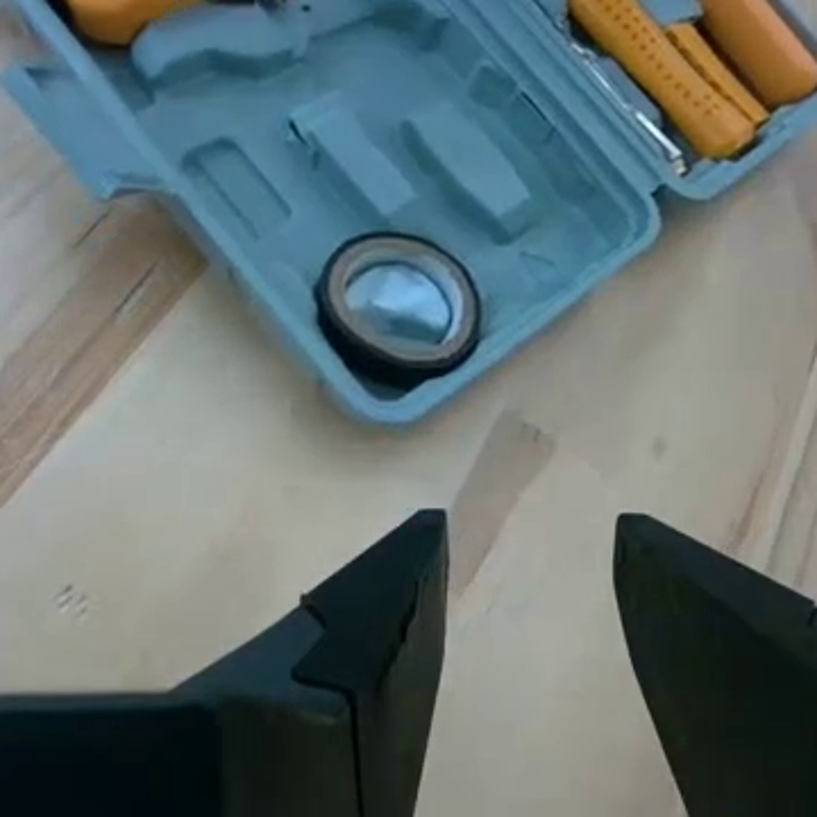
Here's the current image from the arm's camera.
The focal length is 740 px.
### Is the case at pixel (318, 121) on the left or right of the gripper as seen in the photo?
left

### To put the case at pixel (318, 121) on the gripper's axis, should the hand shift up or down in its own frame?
up

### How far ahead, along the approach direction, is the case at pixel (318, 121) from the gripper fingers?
around 0.127 meters

